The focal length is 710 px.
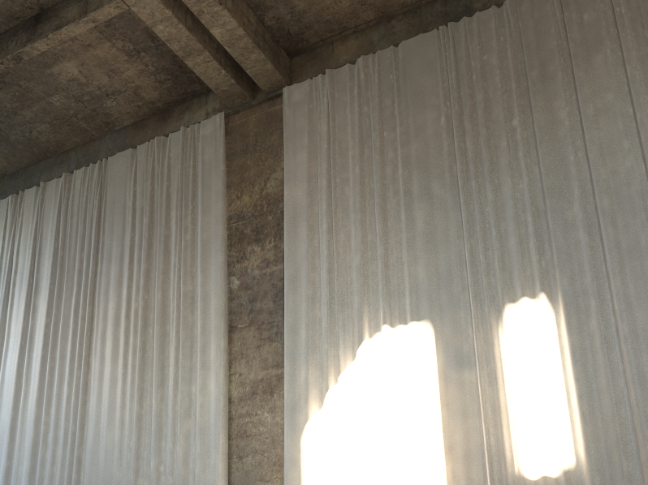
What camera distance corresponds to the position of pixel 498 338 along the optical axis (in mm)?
8167

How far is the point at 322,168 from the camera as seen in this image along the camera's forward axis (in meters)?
10.4

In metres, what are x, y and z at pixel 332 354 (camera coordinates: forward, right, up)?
(9.07, 0.11, -1.44)

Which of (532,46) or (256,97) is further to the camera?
(256,97)

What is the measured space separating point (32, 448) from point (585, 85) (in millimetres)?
9434

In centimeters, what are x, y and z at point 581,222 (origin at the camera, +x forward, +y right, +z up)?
(826, 292, 21)

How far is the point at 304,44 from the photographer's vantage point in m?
11.6

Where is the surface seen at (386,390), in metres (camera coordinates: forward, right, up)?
(8.45, 0.75, -1.77)

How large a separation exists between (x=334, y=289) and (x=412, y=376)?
173 cm

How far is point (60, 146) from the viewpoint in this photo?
13670 millimetres

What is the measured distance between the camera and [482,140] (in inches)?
368

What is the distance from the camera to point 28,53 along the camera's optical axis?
10.8 metres

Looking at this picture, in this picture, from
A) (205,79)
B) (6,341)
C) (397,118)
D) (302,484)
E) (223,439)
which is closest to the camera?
(302,484)

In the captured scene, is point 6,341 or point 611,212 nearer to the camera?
point 611,212

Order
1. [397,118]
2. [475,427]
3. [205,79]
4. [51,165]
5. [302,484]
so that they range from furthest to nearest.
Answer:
[51,165] → [205,79] → [397,118] → [302,484] → [475,427]

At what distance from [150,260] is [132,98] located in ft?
9.80

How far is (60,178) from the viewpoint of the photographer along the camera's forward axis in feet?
43.7

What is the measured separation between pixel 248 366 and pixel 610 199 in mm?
5041

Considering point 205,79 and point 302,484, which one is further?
point 205,79

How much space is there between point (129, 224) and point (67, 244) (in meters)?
1.35

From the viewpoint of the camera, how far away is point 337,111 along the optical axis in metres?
10.7

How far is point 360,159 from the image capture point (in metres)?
10.1

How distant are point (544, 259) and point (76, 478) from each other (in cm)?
728
